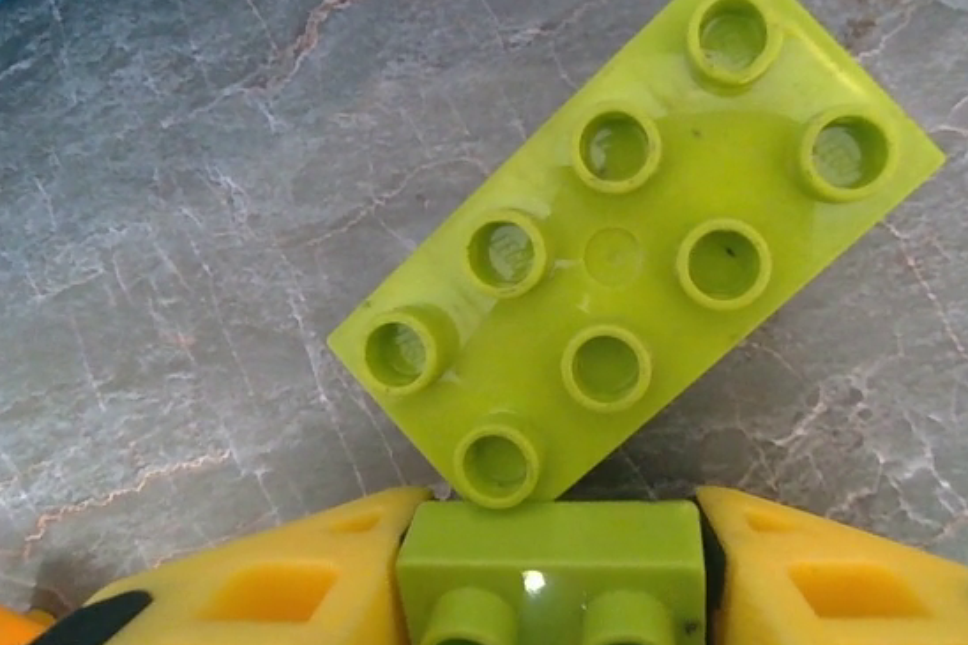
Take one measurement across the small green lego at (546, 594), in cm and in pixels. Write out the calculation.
Real span ≈ 3.2 cm
Edges: (400, 594), (705, 594)
Apparent span = 705 − 400 = 305 px
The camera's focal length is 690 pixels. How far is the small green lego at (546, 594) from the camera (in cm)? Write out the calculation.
Distance from the camera = focal length × real span / apparent span = 690 × 3.2 / 305 = 7.2 cm
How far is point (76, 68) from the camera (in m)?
0.105
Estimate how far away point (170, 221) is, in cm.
10.4
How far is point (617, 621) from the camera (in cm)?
6.7
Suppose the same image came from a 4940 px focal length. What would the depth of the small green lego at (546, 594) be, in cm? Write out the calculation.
Distance from the camera = focal length × real span / apparent span = 4940 × 3.2 / 305 = 51.8 cm
